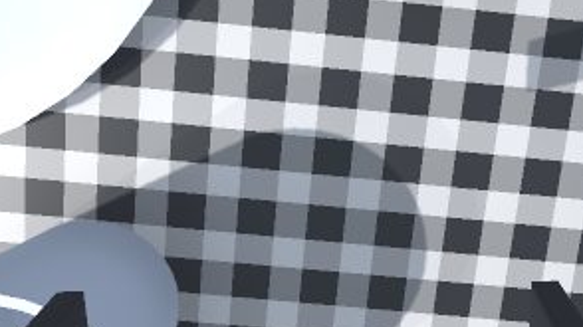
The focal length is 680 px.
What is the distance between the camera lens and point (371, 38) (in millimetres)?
223

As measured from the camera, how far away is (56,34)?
21.7 cm

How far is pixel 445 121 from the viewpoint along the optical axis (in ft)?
0.753

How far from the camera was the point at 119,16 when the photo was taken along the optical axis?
0.212 m

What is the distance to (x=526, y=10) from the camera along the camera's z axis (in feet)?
0.709

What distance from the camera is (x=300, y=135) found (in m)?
0.235

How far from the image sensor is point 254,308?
25.6 cm
